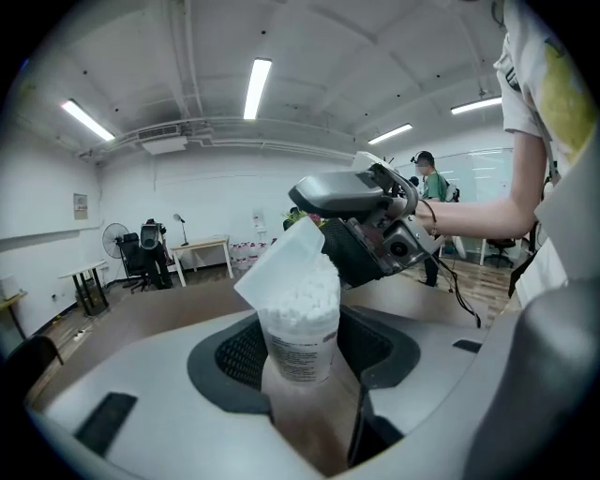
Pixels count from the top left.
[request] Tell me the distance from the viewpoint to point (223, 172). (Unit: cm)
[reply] Roughly 272.4 cm
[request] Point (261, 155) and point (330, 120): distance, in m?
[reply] Roughly 2.045 m
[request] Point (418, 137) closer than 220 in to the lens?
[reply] Yes
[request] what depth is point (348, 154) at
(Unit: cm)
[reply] Roughly 350.0 cm
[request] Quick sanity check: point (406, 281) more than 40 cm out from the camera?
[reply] Yes
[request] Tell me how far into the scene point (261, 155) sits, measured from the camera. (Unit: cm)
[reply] Roughly 302.3 cm
